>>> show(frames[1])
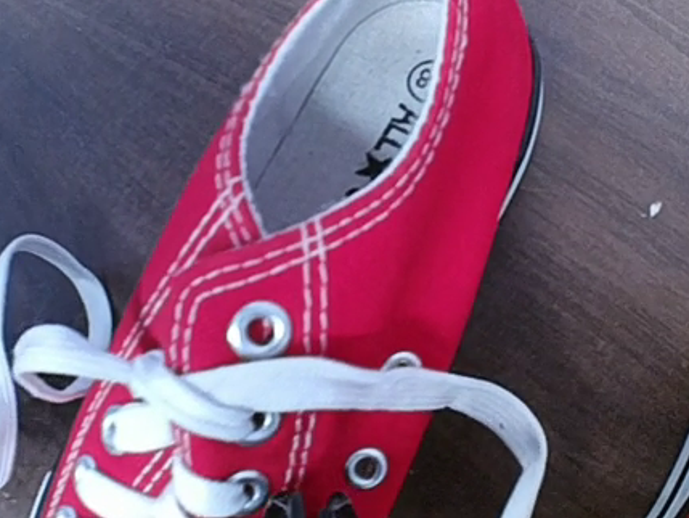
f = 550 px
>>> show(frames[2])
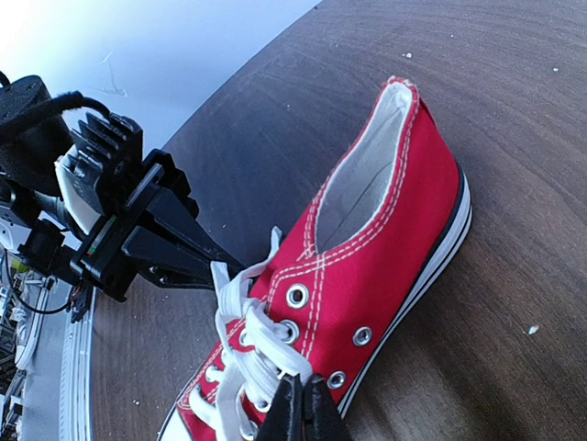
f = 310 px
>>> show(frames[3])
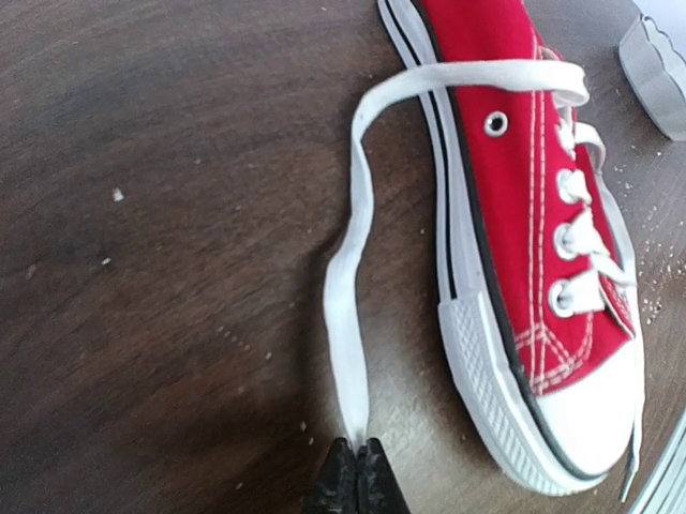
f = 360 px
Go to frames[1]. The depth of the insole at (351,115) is 110 millimeters.
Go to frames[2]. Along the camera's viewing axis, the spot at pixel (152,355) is 252 millimeters out.
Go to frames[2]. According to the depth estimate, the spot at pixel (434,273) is 136 millimeters from the camera.
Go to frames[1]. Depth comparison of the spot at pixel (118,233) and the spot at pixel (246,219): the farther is the spot at pixel (118,233).
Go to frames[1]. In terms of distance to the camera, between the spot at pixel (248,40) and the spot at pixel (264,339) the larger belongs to the spot at pixel (248,40).
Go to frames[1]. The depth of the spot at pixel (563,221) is 144 millimeters.
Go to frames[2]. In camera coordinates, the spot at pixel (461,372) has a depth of 115 millimeters.
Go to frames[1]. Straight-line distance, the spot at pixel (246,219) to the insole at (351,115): 36 millimeters.
